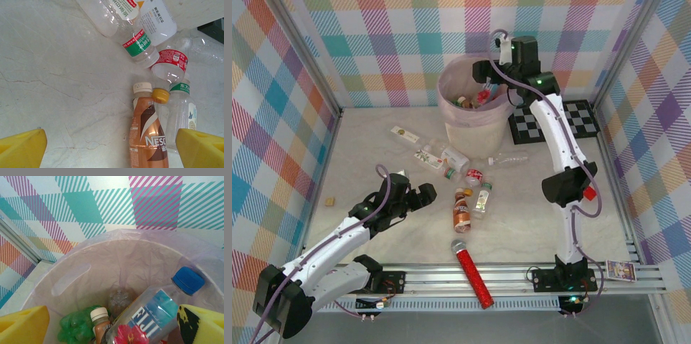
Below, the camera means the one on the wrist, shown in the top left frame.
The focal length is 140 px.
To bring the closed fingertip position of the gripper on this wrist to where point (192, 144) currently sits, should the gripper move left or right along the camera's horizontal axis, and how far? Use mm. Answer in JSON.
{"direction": "right", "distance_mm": 46}

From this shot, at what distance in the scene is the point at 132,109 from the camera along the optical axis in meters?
0.25

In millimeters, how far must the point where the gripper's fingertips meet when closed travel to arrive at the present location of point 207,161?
54

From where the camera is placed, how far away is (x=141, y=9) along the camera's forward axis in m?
0.22

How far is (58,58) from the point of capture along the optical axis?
0.19 m

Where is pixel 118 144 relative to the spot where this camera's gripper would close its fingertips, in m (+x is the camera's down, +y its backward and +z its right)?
(0.064, -0.135, 0.013)

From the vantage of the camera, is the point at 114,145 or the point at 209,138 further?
the point at 114,145

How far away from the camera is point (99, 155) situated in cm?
20.9

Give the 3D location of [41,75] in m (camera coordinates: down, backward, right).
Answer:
(-0.012, -0.179, -0.090)

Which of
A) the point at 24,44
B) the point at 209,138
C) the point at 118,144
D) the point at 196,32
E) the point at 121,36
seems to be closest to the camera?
the point at 209,138

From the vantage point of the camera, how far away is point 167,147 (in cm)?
23.8

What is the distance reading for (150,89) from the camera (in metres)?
0.24

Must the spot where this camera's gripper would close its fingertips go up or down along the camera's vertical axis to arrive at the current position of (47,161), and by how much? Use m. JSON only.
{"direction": "down", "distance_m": 0.062}

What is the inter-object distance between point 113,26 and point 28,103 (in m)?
0.15

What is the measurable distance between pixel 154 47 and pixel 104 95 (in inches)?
4.62

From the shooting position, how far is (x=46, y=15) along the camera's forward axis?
0.19 metres

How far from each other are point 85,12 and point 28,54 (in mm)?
112

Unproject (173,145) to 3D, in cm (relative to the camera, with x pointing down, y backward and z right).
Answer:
(10.5, -23.2, 10.9)

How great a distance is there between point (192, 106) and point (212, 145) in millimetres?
210

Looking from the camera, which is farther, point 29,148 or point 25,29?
point 25,29

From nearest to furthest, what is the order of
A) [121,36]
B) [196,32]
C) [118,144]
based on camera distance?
[121,36] < [118,144] < [196,32]

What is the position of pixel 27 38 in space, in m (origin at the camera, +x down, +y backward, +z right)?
(-0.060, -0.176, -0.107)

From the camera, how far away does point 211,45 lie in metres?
0.35

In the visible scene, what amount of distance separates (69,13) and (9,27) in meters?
0.08

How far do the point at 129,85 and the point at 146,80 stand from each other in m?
0.05

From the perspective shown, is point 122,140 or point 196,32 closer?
point 122,140

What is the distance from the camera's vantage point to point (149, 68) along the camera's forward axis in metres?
0.29
